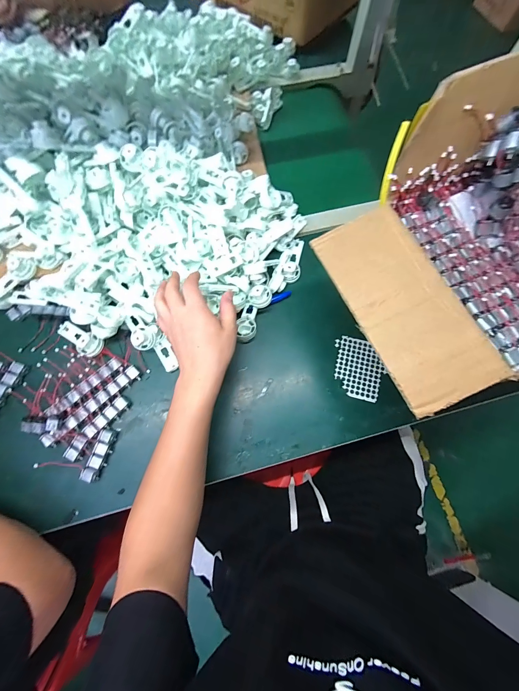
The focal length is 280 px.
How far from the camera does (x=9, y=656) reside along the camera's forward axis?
31.9cm

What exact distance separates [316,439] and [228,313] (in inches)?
9.92

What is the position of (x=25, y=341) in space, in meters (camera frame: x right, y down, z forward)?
(-0.404, -0.008, 0.492)

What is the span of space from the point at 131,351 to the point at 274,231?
334 mm

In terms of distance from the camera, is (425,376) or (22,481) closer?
(425,376)

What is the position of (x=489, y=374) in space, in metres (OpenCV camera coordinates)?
(0.254, 0.032, 0.314)

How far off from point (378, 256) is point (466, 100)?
7.06 inches

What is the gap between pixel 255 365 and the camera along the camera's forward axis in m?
0.49

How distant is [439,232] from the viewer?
389mm

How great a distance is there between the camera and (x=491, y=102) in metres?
0.33

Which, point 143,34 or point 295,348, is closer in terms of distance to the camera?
point 295,348

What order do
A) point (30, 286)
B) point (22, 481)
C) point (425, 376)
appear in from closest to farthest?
point (425, 376) → point (22, 481) → point (30, 286)

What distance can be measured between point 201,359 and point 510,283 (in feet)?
1.36

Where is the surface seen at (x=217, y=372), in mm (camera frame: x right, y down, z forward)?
(-56, 36, 376)

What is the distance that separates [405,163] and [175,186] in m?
0.35

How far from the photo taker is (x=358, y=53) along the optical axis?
2.297 ft

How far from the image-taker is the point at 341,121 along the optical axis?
75.0cm

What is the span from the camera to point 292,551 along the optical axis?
0.45 m

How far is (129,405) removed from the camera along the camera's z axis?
46.8 cm

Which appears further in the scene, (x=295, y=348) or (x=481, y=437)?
(x=481, y=437)

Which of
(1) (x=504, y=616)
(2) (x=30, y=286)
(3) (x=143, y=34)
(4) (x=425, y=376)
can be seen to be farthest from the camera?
(1) (x=504, y=616)

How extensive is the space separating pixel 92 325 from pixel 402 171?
19.51 inches

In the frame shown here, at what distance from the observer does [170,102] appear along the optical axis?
546mm
